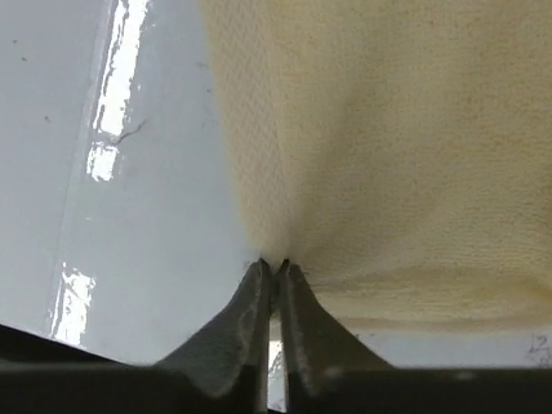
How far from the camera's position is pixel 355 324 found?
0.154 m

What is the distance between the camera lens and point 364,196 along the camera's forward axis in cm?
13.5

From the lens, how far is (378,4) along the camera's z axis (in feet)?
0.385

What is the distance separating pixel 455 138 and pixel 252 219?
0.059m

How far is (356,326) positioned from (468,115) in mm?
71

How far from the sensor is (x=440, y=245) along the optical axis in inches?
5.48

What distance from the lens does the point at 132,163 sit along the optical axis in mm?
142

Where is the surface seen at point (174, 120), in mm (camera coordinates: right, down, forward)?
(-27, -23, 136)

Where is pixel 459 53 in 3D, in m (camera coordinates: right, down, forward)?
(0.044, -0.037, 0.120)

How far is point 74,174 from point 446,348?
4.91 inches

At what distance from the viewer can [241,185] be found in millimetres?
141

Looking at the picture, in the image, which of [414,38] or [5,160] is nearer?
[414,38]

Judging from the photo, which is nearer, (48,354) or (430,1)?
(430,1)

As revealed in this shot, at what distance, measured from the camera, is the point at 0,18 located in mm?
129

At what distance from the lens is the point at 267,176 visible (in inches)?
5.41

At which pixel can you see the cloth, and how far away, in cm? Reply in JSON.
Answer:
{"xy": [452, 89], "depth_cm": 12.3}

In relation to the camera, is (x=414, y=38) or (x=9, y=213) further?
(x=9, y=213)
